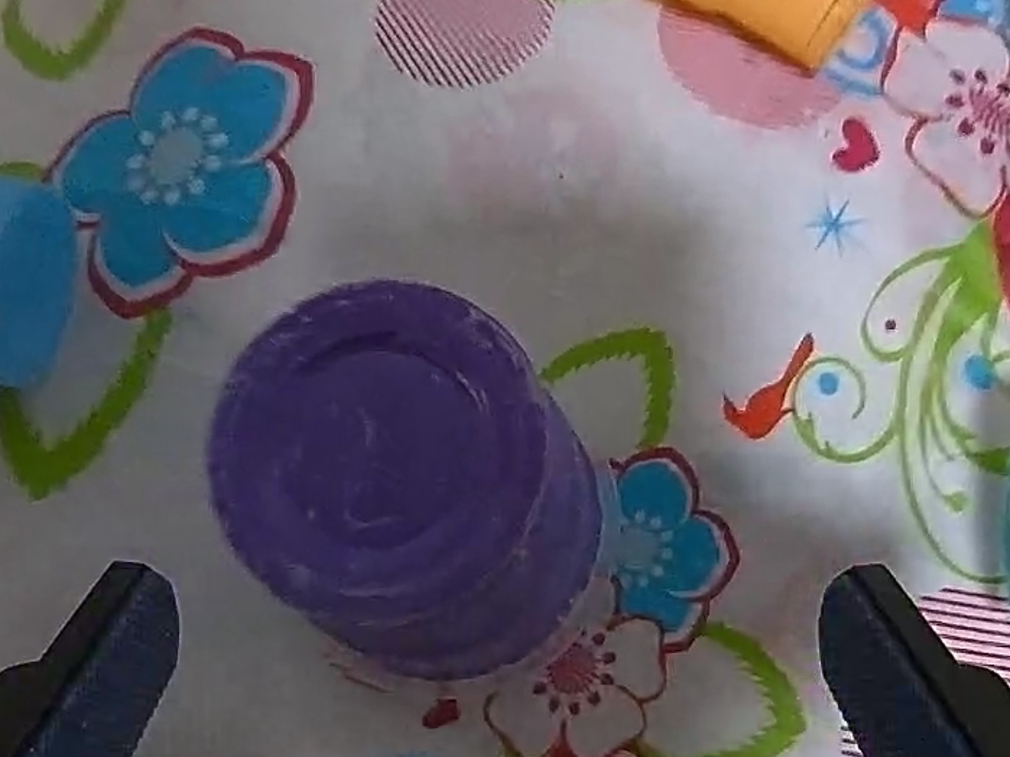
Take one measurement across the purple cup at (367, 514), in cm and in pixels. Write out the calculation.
Real size ≈ 5.0 cm
Edge pixels: (269, 588), (541, 384)
Size in the image = √((541 - 269)² + (588 - 384)²) = 340 px
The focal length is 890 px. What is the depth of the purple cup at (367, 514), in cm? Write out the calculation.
Depth = focal length × real size / size in the image = 890 × 5.0 / 340 = 13.1 cm
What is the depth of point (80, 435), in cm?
21.8
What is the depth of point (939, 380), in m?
0.204
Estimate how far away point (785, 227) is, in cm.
22.3
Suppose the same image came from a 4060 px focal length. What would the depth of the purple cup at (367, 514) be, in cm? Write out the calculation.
Depth = focal length × real size / size in the image = 4060 × 5.0 / 340 = 59.7 cm
